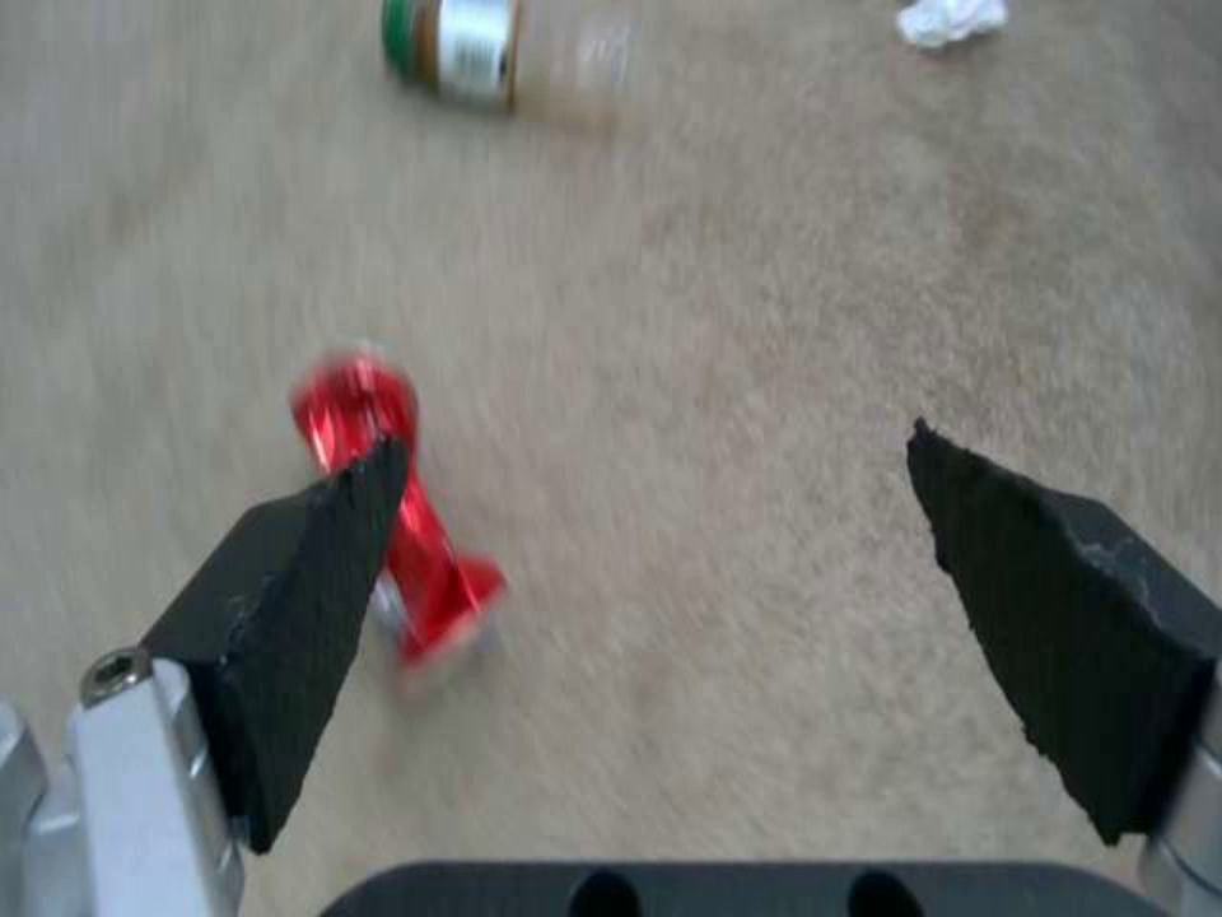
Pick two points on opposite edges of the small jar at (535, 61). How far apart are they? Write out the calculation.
True size ≈ 17.9 cm
Edges: (388, 61), (628, 61)
Apparent size = 628 − 388 = 240 px
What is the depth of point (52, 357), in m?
0.32
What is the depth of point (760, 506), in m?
0.34
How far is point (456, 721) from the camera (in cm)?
27.4
